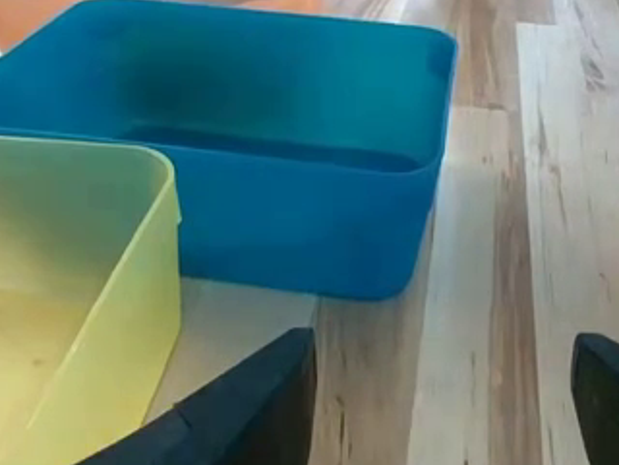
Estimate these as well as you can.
<question>So which is further, pixel 300,109 or pixel 138,411?</question>
<answer>pixel 300,109</answer>
<question>Compute the depth of pixel 62,464 in camera coordinates. Give it in m.</question>
<answer>0.163</answer>
<question>Give me the depth of pixel 8,76. Give it in m.</question>
<answer>0.275</answer>
<question>Give the depth of pixel 592,138 relative to the camera. Give it in m.</question>
<answer>0.348</answer>
<question>Tell me the distance between the camera and pixel 240,429. Give it in m.</question>
<answer>0.069</answer>
<question>the depth at pixel 209,436 in m?</question>
<answer>0.068</answer>
<question>Quick check: how far is pixel 300,109 from pixel 62,464 in m?</question>
<answer>0.223</answer>
